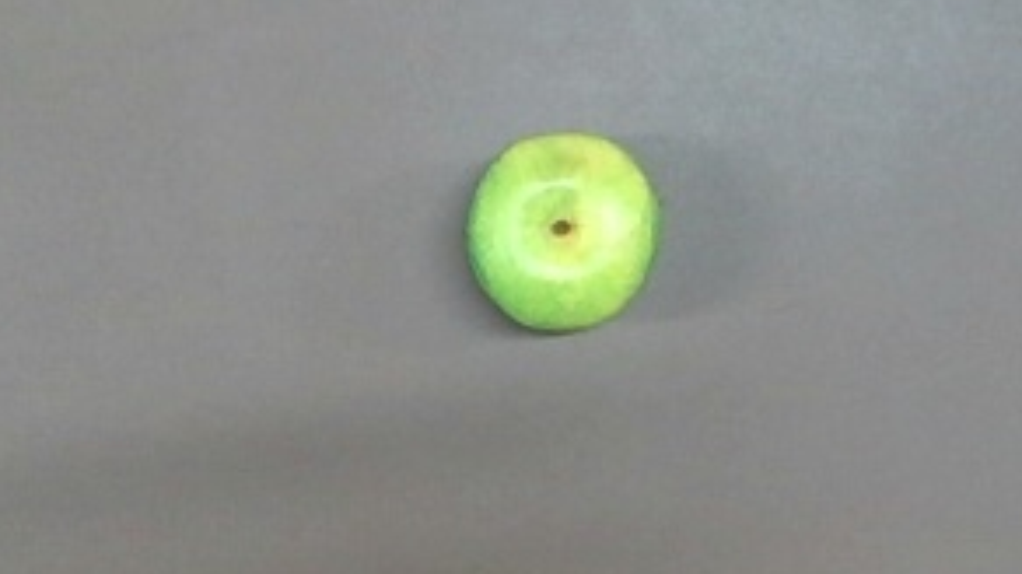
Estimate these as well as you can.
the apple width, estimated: 7.5 cm.
